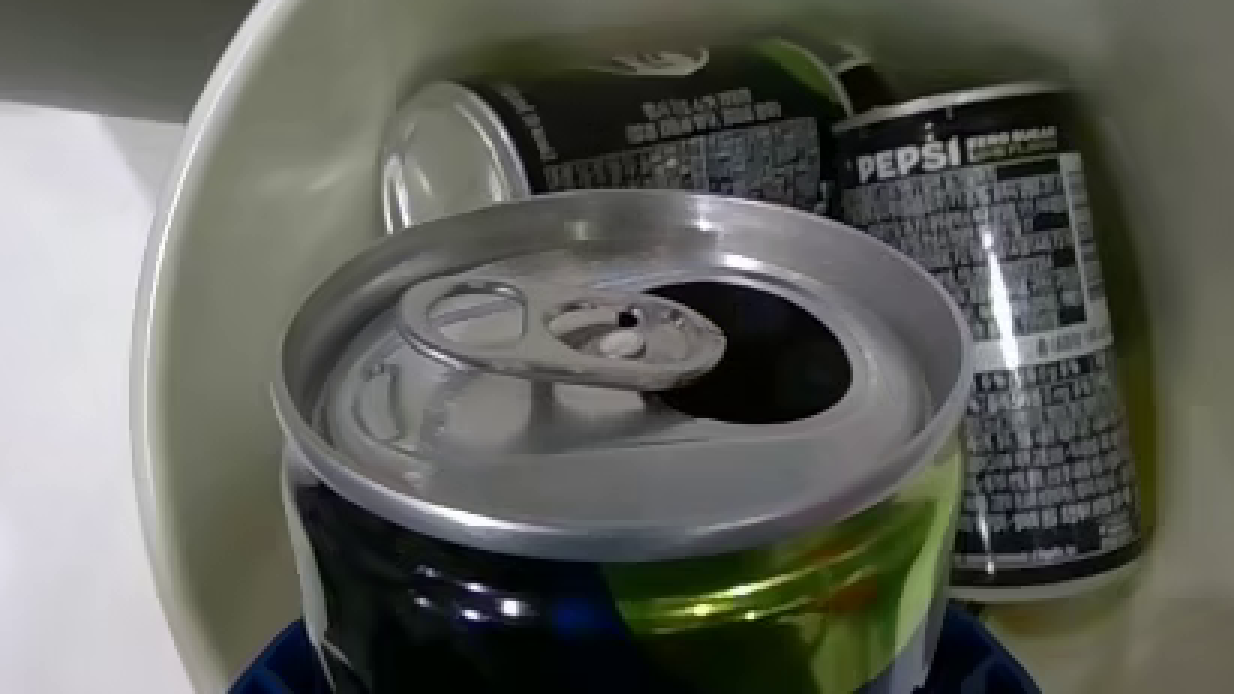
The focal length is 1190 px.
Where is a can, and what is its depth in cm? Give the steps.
Location: (1004, 202)
Opposite edges: (948, 93), (1034, 597)
Size in the image = sqrt((1034 - 948)**2 + (597 - 93)**2) = 511 px
True size ~ 10.4 cm
Distance from the camera = focal length * true size / size in the image = 1190 * 10.4 / 511 = 24.2 cm
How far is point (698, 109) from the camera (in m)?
0.257
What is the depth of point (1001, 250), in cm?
24.1
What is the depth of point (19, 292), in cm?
45.7
